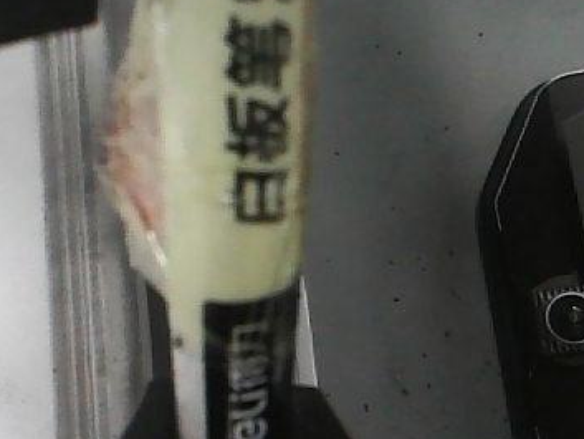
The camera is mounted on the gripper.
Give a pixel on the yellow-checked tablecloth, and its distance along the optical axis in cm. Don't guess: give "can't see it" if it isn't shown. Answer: can't see it
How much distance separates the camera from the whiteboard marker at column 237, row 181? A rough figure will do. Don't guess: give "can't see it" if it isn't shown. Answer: 8 centimeters
